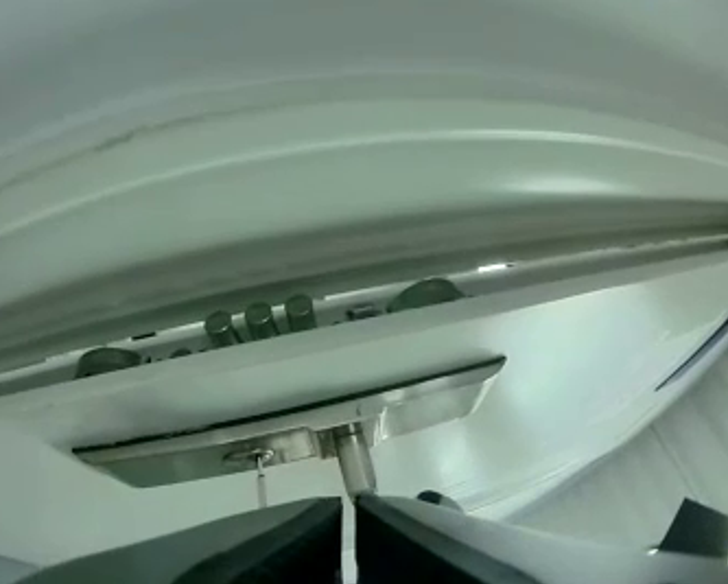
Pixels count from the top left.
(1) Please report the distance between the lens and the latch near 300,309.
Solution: 178 mm.
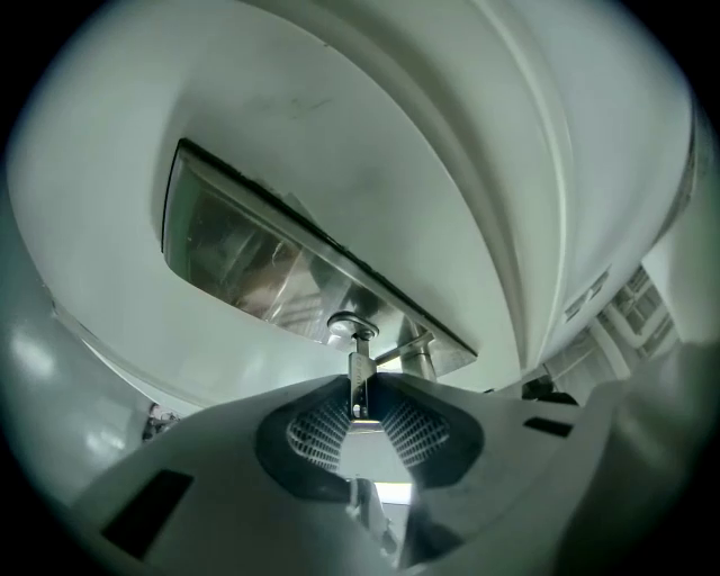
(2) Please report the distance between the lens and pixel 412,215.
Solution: 88 mm.
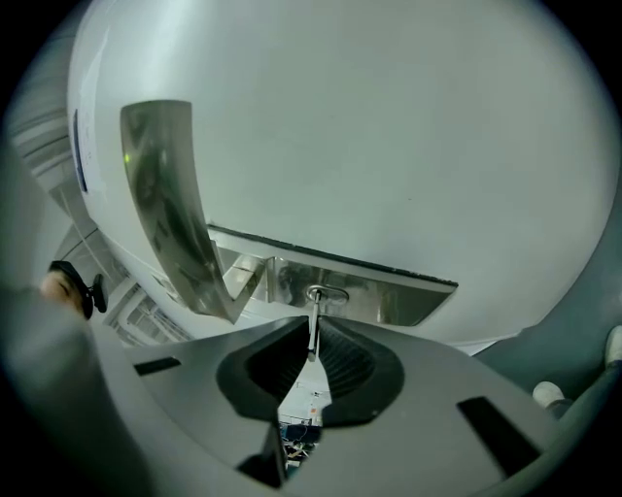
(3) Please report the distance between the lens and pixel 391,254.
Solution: 142 mm.
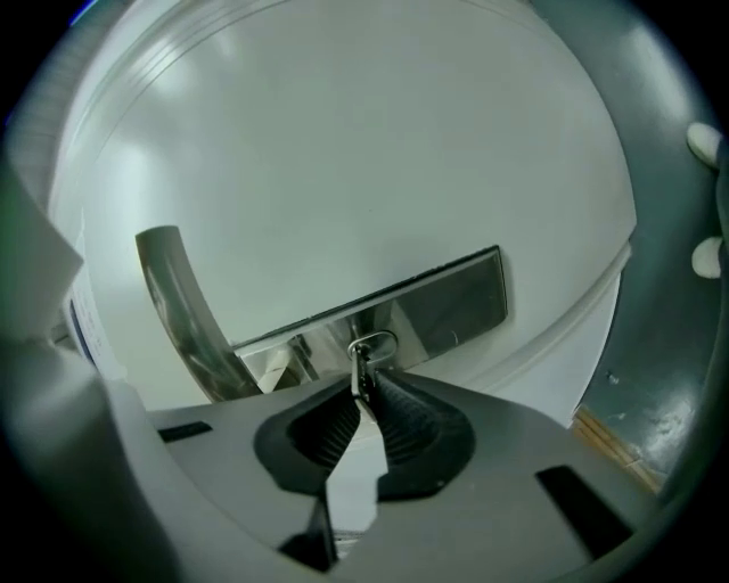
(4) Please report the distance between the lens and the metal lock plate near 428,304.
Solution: 162 mm.
